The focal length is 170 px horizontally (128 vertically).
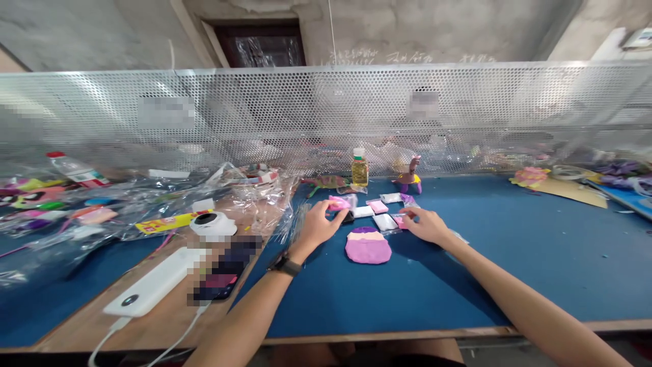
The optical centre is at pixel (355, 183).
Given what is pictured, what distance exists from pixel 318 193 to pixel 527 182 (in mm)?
840

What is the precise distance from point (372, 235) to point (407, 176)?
0.30 metres

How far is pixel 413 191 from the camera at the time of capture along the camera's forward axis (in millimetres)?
623

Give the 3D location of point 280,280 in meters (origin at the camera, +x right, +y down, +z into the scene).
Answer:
(-0.132, 0.228, 0.292)

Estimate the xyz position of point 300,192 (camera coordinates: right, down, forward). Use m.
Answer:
(-0.211, 0.053, 0.640)

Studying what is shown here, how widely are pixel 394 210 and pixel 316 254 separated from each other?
0.901 feet

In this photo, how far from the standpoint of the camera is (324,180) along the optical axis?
638mm

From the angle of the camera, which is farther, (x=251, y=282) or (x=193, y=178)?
(x=193, y=178)

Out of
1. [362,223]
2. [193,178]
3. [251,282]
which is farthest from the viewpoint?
[193,178]

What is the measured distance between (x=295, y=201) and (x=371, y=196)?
27.3 centimetres

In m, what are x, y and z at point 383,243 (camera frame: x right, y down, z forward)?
(0.071, 0.201, 0.411)

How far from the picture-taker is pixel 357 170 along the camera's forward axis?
62.5 cm

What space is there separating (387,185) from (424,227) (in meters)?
0.34

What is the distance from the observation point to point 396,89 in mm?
1003

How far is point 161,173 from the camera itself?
2.317ft

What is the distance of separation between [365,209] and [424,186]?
12.45 inches

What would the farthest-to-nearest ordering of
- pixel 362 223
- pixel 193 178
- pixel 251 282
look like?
pixel 193 178 → pixel 362 223 → pixel 251 282

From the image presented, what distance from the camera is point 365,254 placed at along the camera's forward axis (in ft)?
1.24

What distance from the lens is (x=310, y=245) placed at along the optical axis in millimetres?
345

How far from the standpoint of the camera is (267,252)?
0.41 metres

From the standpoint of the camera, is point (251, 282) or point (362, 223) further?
point (362, 223)

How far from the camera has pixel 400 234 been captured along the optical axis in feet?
1.45

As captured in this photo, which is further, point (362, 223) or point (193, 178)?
point (193, 178)
